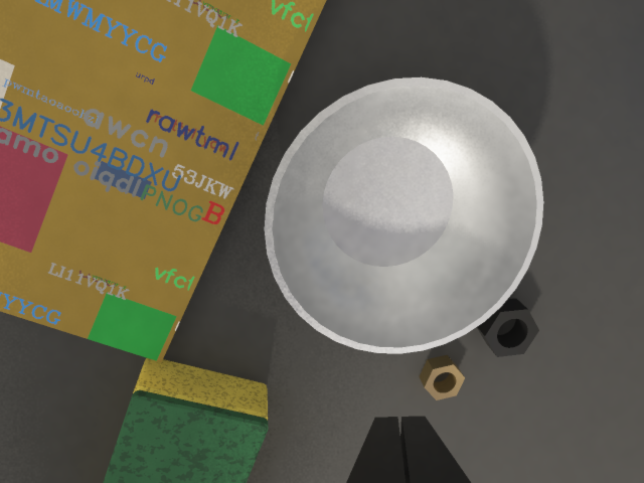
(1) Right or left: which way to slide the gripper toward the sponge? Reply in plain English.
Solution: Confirmed: left.
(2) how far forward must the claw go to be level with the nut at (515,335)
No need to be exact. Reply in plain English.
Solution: The nut at (515,335): 0.12 meters.
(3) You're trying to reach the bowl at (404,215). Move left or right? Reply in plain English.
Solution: Right!
